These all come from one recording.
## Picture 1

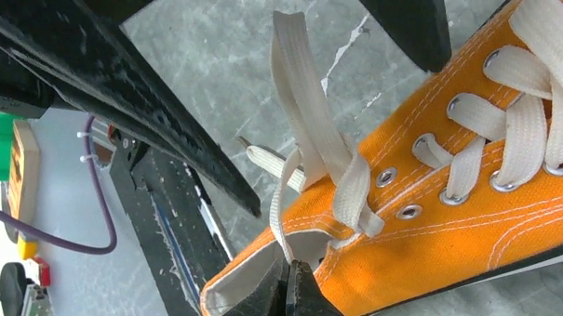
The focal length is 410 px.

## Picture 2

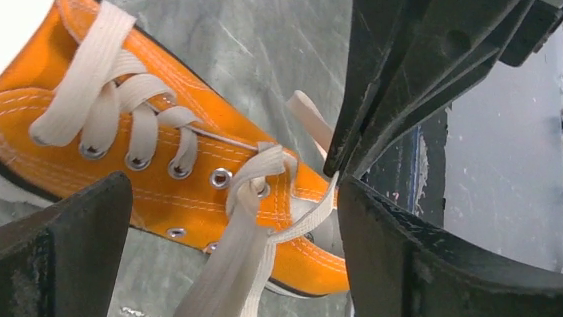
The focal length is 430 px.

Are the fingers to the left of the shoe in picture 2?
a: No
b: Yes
a: No
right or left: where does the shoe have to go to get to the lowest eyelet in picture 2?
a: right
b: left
a: right
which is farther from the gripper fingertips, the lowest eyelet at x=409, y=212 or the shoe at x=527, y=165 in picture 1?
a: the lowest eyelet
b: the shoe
b: the shoe
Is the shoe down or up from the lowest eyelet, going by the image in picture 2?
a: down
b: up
b: up
